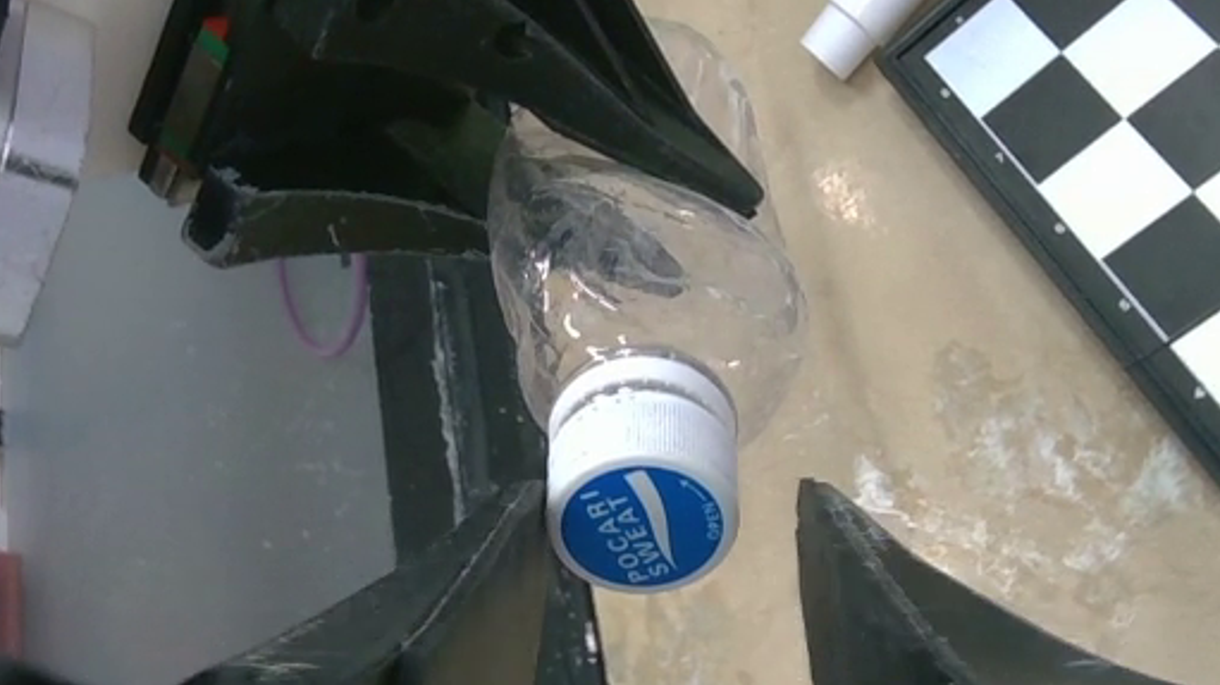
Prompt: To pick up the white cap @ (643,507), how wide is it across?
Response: 3 cm.

